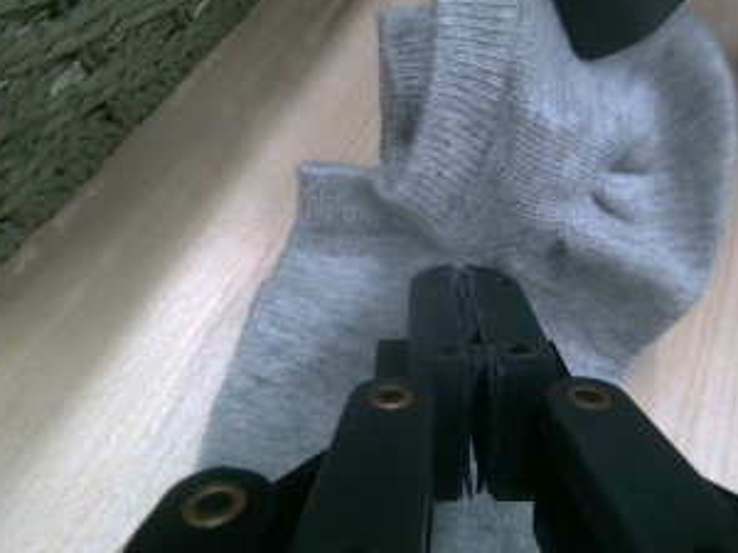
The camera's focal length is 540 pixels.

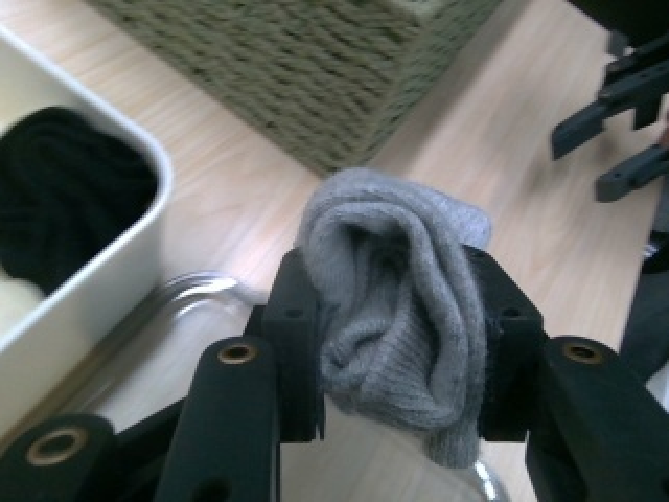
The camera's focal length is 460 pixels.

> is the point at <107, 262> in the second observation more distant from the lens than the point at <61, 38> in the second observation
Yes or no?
No.
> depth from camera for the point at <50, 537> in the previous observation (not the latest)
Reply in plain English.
Looking through the camera, the point at <50, 537> in the previous observation (not the latest) is about 8.9 cm away.
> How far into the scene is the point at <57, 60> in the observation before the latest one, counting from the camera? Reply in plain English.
The camera sees the point at <57, 60> in the observation before the latest one at a depth of 9.9 cm.
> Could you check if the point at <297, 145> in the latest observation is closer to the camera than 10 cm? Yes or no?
No.
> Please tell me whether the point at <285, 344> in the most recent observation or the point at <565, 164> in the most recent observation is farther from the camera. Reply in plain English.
Between the point at <565, 164> in the most recent observation and the point at <285, 344> in the most recent observation, the one that lies farther from the camera is the point at <565, 164> in the most recent observation.
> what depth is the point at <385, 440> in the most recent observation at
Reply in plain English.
The point at <385, 440> in the most recent observation sits 21.8 cm from the camera.
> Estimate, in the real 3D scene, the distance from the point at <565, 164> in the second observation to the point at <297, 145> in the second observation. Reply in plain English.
The direct distance between the point at <565, 164> in the second observation and the point at <297, 145> in the second observation works out to 21.8 cm.
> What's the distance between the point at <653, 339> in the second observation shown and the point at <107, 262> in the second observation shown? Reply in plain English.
Measured in 3D, the distance from the point at <653, 339> in the second observation shown to the point at <107, 262> in the second observation shown is 40.5 cm.
